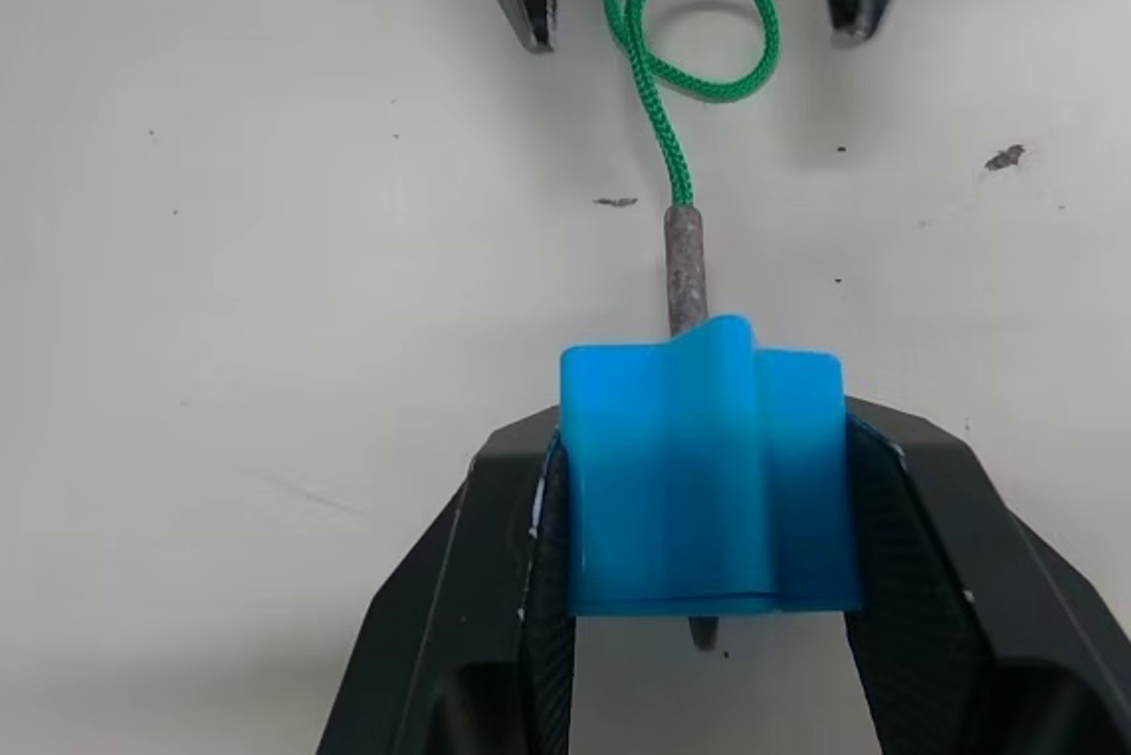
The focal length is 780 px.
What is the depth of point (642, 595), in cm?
7.8
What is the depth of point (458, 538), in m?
0.068
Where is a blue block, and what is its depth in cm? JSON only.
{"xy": [700, 438], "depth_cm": 8.0}
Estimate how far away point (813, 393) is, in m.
0.084
